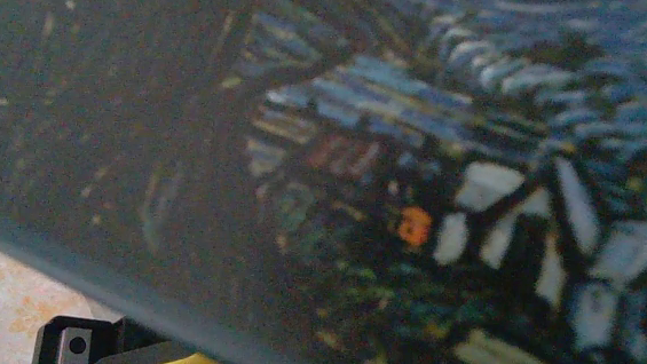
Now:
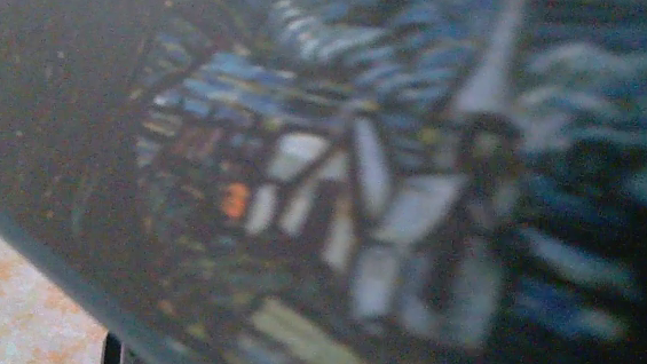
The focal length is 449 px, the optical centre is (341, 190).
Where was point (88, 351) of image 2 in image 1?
out of view
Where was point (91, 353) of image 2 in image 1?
out of view
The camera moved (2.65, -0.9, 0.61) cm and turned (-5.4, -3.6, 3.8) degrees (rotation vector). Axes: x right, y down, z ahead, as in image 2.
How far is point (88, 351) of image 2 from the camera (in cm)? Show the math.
In image 1: out of view, so can't triangulate
Depth by eye: about 62.3 cm
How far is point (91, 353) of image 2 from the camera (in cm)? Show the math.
In image 1: out of view, so can't triangulate
Depth by eye: about 62.6 cm
